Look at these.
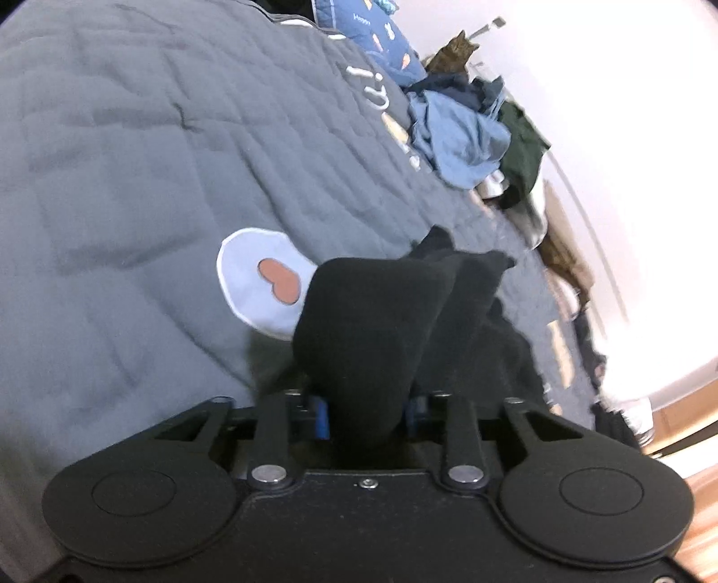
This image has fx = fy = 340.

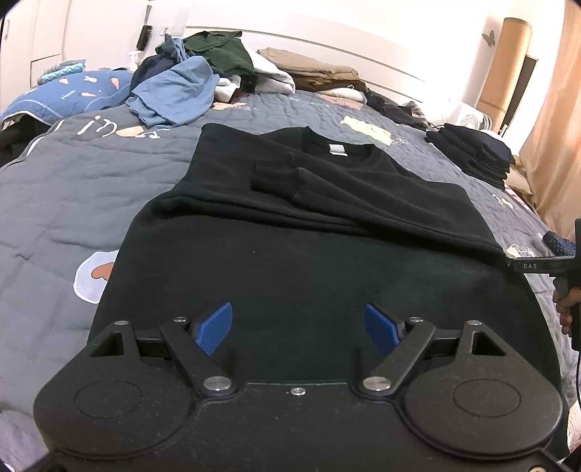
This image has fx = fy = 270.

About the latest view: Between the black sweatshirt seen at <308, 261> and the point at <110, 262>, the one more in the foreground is the point at <110, 262>.
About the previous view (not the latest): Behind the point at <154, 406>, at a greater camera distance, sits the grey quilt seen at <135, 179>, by 2.5 centimetres.
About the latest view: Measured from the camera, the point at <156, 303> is 18.4 centimetres away.
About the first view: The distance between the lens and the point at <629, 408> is 139.7 centimetres.
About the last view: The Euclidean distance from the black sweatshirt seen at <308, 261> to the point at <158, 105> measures 53.4 centimetres.
